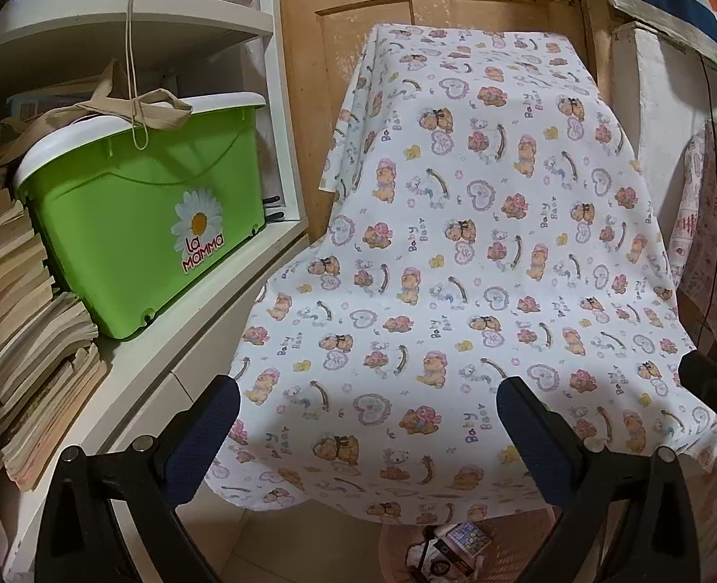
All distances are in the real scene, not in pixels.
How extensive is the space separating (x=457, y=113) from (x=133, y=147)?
368 mm

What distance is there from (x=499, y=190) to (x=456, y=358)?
0.622 feet

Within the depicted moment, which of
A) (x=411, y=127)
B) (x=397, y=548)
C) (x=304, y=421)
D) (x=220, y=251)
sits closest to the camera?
(x=304, y=421)

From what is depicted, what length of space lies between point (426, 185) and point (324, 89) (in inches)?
18.98

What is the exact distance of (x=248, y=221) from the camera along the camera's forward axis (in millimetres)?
535

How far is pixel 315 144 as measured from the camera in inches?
26.65

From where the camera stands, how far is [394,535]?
1.046 feet

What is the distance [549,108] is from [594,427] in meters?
0.326

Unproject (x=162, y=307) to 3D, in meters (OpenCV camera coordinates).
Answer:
(-0.284, 0.024, 0.380)

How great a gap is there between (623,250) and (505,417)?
0.379 meters

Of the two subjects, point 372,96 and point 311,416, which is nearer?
point 311,416

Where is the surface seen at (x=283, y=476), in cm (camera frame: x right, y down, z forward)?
(-7.3, 17.9, 25.2)

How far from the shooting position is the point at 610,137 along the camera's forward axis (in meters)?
0.236

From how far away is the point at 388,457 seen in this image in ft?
0.680

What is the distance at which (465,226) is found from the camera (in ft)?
1.096

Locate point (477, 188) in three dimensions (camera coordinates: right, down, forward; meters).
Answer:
(0.132, -0.115, 0.311)

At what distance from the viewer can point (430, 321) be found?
0.340 meters

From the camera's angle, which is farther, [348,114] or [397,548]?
[348,114]

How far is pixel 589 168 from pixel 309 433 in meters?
0.411

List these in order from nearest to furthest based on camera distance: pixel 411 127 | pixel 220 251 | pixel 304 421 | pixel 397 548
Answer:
pixel 304 421
pixel 411 127
pixel 397 548
pixel 220 251

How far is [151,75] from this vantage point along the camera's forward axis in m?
0.451

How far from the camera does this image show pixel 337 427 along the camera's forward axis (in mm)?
235

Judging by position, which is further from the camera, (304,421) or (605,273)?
(605,273)
